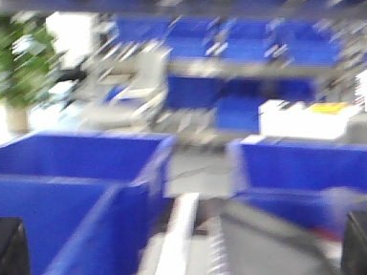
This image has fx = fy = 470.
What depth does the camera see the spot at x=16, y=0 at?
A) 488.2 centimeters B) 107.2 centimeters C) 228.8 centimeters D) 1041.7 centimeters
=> B
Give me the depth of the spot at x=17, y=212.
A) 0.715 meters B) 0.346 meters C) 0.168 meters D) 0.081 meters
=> A
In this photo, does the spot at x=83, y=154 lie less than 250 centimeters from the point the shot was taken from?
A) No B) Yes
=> B
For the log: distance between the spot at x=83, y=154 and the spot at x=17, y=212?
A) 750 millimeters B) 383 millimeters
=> B
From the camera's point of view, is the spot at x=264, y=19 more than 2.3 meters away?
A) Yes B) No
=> B
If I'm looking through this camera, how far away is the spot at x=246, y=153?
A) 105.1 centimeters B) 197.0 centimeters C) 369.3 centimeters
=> A
